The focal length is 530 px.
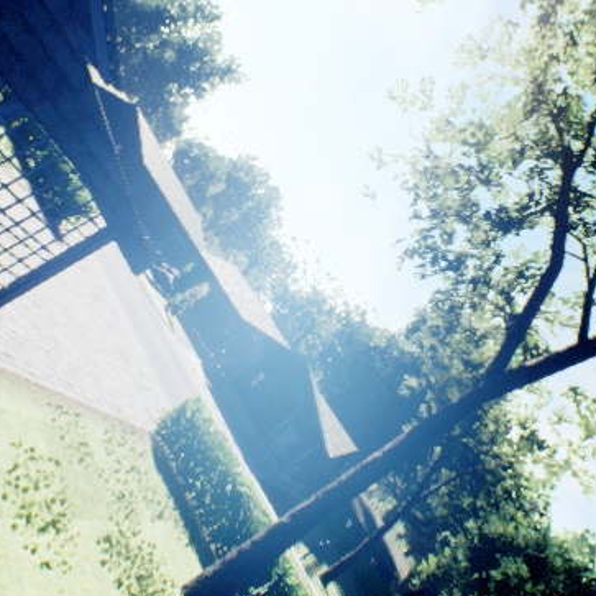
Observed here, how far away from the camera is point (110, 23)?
513cm

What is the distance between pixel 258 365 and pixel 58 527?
3670 centimetres

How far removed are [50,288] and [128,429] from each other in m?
4.77

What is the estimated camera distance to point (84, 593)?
888 centimetres

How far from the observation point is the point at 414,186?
1457cm

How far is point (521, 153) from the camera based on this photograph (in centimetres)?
1569

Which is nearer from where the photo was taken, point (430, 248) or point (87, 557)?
point (87, 557)

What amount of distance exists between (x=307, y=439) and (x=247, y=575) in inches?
1216

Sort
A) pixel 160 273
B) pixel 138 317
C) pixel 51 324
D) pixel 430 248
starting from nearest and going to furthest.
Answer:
pixel 51 324 < pixel 430 248 < pixel 138 317 < pixel 160 273

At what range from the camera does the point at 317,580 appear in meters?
33.6

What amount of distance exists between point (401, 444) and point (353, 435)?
47578mm

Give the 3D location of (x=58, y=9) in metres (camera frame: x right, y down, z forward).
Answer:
(-2.39, -2.89, 4.83)

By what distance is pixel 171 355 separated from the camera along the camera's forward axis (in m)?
29.8

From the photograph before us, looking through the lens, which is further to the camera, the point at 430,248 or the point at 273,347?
the point at 273,347

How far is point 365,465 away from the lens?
513 inches

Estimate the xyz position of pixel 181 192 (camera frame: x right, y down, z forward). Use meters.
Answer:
(-13.38, -12.34, 58.82)

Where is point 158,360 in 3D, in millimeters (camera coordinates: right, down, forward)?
(-6607, 2732, 25388)

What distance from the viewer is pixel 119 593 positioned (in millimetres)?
9924

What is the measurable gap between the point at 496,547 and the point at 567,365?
227ft

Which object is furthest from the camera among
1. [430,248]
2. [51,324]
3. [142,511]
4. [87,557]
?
[430,248]

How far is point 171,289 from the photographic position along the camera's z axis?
44785 millimetres

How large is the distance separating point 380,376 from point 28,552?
179 ft

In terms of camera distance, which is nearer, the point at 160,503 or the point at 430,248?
the point at 160,503
